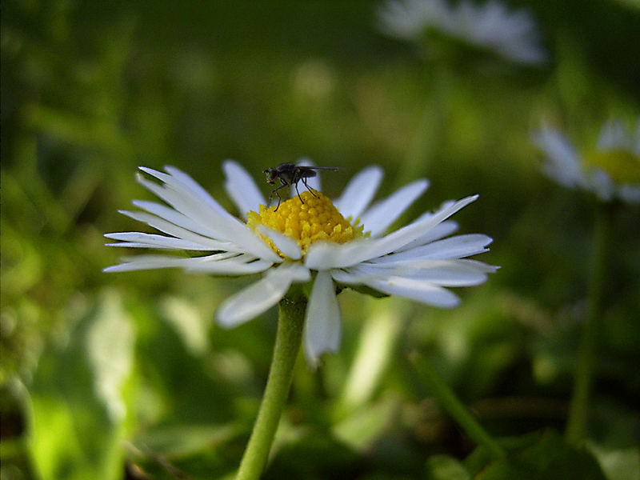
Along its longest axis, how long is the daisy flower at (306, 246)?
(A) 2.2 cm (B) 4.3 cm
A
How far apart, point to point, are the yellow flower center at (306, 222) and the daisy flower at (306, 246), in centimetres?
0.2 cm
